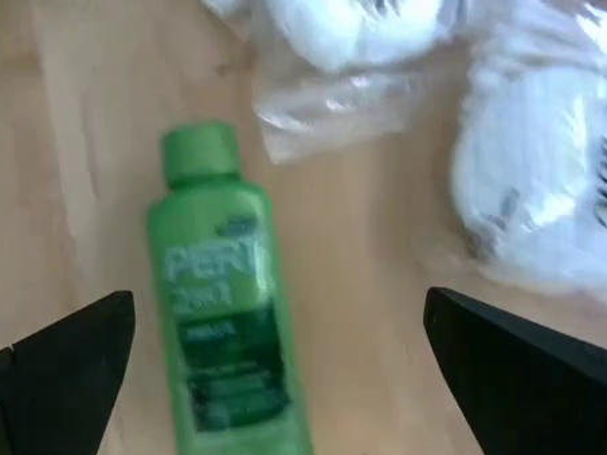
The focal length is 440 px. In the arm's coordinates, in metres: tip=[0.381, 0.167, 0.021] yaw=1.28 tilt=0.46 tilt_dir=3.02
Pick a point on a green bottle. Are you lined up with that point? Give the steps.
Green bottle: pixel (238, 400)
Spot straight below the gripper: (291, 311)
Gap right in the image ≈ -0.013 m
Gap up in the image ≈ -0.022 m
Image right, in the arm's axes = (cos(yaw), sin(yaw)) = (cos(1.28), sin(1.28)) = (0.287, 0.958)
Image up, in the arm's axes = (-sin(yaw), cos(yaw)) = (-0.958, 0.287)
Move = gap right · image right + gap up · image up = -0.013 · (0.287, 0.958) + (-0.022) · (-0.958, 0.287) = (0.017, -0.019) m
Goal = tip + move = (0.381, 0.167) + (0.017, -0.019) = (0.398, 0.148) m
Distance to move = √(0.017² + (-0.019)²) = 0.025 m
Lined up (within 0.02 m)? 0.025 ≥ 0.02, so no
